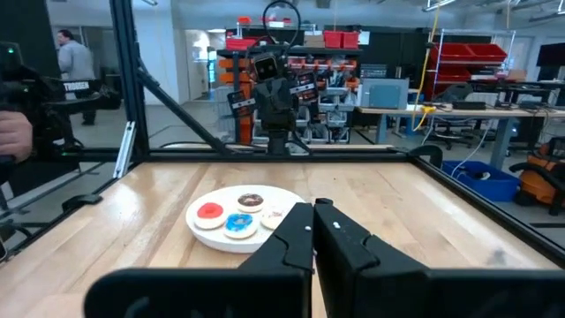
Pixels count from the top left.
How far is the white plate at (x=279, y=198) laterally from where the fingertips are in cm? Number only. Count left as positive. 2.1
Would the hand remain short of the white plate at (x=279, y=198) following a 70 centimetres forward move along its axis? No.
